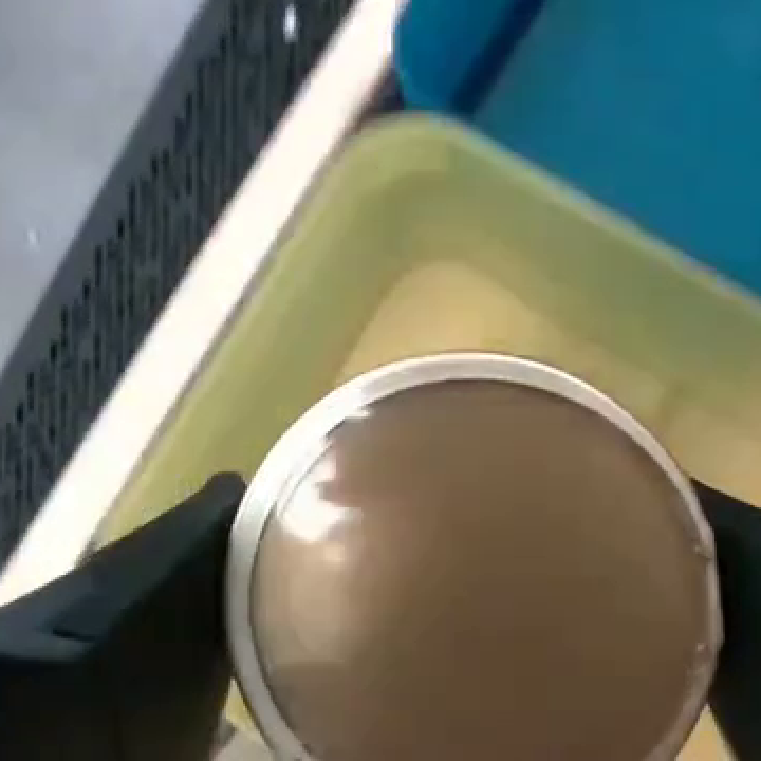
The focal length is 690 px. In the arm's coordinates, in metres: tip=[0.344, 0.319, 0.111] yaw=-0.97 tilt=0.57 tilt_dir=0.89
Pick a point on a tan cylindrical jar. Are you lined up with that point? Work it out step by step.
Tan cylindrical jar: at (474, 571)
Where the gripper would land: (447, 506)
Error right in the image ≈ 0.006 m
Error up in the image ≈ -0.009 m
Image right, in the arm's axes = (cos(yaw), sin(yaw)) = (cos(-0.97), sin(-0.97)) = (0.565, -0.825)
Image up, in the arm's axes = (-sin(yaw), cos(yaw)) = (0.825, 0.565)
Move = error right × image right + error up × image up = 0.006 × (0.565, -0.825) + (-0.009) × (0.825, 0.565) = (-0.004, -0.010) m
New position = tip + move = (0.344, 0.319) + (-0.004, -0.010) = (0.340, 0.309) m
Distance to move = √((-0.004)² + (-0.010)²) = 0.011 m
Lined up (within 0.02 m)? 0.011 < 0.02, so yes
